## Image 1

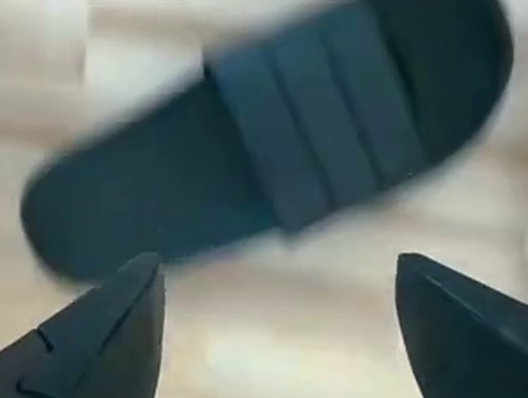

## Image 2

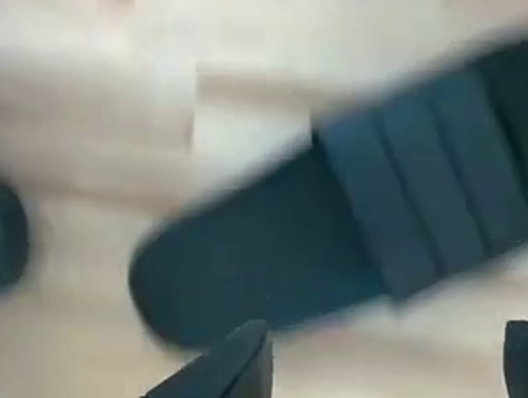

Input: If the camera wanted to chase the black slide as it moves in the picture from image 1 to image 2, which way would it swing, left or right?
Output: Right
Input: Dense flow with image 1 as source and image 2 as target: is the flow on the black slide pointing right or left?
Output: Right
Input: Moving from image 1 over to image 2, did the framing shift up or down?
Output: Up
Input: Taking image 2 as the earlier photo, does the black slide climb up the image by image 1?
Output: Yes
